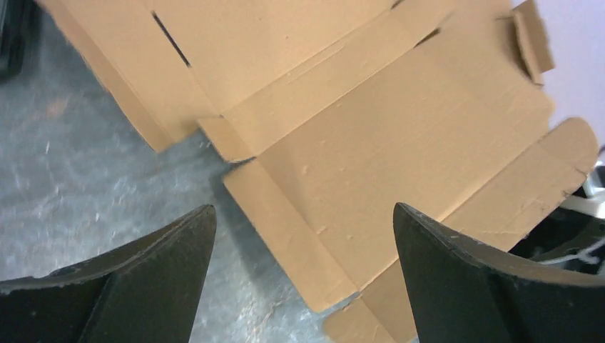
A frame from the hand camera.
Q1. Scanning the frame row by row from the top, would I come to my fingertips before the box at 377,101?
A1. no

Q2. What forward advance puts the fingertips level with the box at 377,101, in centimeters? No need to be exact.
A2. 17 cm

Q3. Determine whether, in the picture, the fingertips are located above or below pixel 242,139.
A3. below

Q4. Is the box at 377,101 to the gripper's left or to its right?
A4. right

